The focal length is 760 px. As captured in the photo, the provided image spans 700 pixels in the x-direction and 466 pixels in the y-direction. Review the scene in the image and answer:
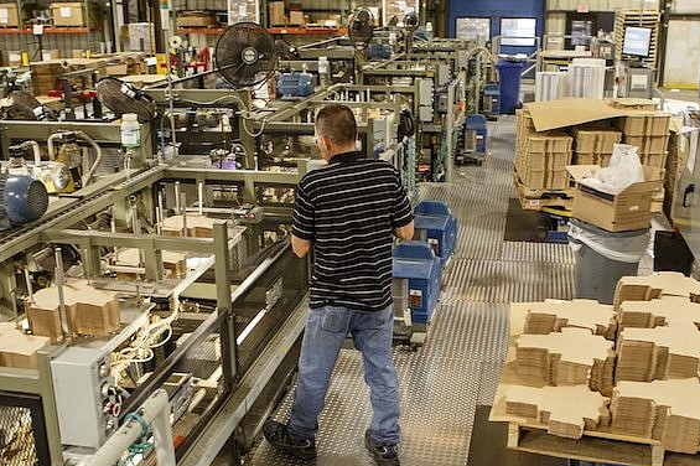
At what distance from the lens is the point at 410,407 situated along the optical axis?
15.1 ft

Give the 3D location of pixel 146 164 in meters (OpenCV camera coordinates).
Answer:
(-1.28, -0.43, 4.74)

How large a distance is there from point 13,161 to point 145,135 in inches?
42.8

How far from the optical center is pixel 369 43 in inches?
421

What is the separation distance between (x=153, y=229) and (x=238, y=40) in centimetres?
154

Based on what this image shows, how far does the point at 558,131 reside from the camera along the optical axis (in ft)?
24.4

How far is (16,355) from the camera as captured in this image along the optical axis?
9.75 ft

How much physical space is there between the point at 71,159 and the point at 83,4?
13.0 metres

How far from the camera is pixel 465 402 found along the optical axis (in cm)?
465

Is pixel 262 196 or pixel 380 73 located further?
pixel 380 73

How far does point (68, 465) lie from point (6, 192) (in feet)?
4.98

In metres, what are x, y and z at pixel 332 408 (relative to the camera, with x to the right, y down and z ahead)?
(-0.11, 1.04, 4.56)

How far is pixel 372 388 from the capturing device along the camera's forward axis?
3.90 meters

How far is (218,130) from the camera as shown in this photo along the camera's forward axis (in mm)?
6119

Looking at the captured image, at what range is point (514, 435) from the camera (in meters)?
3.17

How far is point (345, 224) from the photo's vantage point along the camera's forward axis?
354 cm

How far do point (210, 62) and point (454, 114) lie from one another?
593 centimetres

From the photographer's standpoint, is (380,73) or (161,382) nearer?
(161,382)

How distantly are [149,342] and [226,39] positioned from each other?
2.67 m

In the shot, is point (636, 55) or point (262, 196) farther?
point (636, 55)

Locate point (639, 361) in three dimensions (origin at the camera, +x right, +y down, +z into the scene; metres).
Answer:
(1.21, 0.54, 3.27)

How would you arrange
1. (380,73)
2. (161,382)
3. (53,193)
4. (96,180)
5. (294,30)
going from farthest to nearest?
(294,30)
(380,73)
(96,180)
(53,193)
(161,382)

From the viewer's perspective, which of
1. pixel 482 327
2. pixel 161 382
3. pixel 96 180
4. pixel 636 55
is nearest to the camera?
pixel 161 382
